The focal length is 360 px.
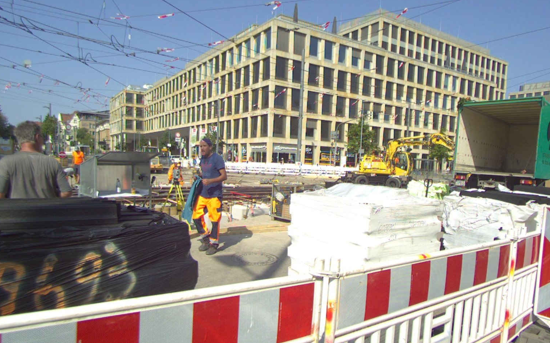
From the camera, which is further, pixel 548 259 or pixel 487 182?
pixel 487 182

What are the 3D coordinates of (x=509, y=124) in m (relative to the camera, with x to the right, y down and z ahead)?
(11.43, -2.17, 17.72)

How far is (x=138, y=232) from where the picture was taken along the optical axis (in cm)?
909

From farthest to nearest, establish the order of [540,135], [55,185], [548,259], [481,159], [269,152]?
[269,152] > [481,159] > [540,135] > [548,259] > [55,185]

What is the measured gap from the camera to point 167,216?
1161cm

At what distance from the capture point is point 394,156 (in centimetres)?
2956

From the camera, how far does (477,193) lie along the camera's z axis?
562 inches

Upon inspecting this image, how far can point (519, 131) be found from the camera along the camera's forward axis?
17448mm

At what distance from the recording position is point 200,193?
231 inches

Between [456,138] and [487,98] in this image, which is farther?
[456,138]

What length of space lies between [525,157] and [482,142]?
3.23 meters

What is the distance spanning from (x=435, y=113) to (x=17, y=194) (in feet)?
245

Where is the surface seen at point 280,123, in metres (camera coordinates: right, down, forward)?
(0.63, -6.39, 49.40)

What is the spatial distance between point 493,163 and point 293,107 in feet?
114

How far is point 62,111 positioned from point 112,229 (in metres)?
30.5

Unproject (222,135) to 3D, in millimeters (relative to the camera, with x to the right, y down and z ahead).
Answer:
(-8849, -5710, 59458)

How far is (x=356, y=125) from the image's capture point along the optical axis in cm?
4780

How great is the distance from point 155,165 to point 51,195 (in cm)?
3553

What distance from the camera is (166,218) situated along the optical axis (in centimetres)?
1123

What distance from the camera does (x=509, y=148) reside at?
698 inches

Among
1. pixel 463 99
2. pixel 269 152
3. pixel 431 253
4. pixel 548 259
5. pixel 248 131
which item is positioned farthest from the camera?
pixel 248 131

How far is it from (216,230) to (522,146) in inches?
680

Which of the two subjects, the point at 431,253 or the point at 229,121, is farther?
the point at 229,121
